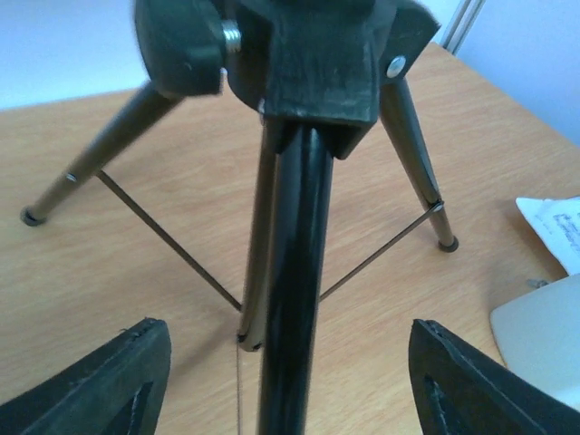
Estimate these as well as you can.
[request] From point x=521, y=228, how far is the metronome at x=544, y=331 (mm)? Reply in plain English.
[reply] The segment joining point x=521, y=228 and the metronome at x=544, y=331 has a length of 162 mm.
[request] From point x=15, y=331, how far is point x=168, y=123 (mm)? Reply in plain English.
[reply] The segment joining point x=15, y=331 and point x=168, y=123 has a length of 259 mm.
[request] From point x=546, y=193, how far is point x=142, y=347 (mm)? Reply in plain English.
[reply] The segment joining point x=546, y=193 and point x=142, y=347 has a length of 513 mm.
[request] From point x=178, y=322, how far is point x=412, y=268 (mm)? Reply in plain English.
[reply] The segment joining point x=178, y=322 and point x=412, y=268 has a length of 220 mm.
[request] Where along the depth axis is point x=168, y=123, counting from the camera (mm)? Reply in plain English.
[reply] From the viewpoint of this photo, point x=168, y=123 is 420 mm away.
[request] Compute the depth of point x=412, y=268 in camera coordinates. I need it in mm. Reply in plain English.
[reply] The camera sees point x=412, y=268 at a depth of 343 mm.
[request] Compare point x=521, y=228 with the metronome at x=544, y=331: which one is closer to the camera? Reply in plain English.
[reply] From the camera's viewpoint, the closer of point x=521, y=228 and the metronome at x=544, y=331 is the metronome at x=544, y=331.
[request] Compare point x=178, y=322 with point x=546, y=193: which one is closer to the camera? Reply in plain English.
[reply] In the comparison between point x=178, y=322 and point x=546, y=193, the closer to the camera is point x=178, y=322.
